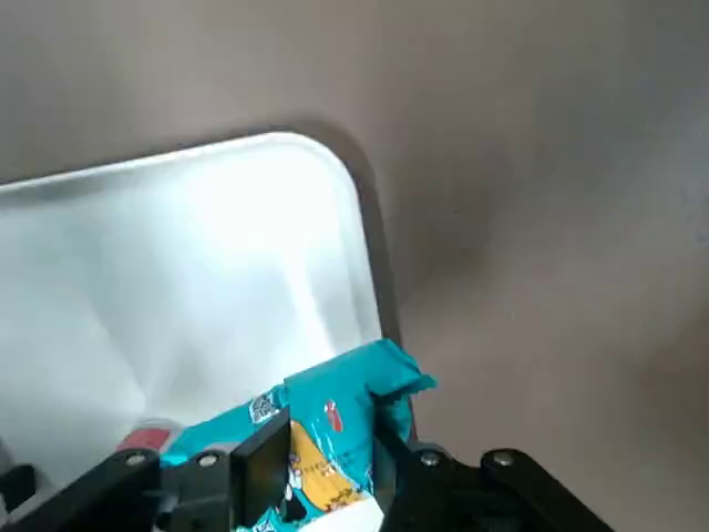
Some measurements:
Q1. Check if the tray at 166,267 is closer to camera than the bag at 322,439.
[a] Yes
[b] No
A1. b

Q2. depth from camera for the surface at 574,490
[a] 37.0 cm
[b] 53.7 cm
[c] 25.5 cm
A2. c

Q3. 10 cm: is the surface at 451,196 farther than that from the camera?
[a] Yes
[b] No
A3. a

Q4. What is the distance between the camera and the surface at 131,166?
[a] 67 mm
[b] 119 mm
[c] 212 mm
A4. c

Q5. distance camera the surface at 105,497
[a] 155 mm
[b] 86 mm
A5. b

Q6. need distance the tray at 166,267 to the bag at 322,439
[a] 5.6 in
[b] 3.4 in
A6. a

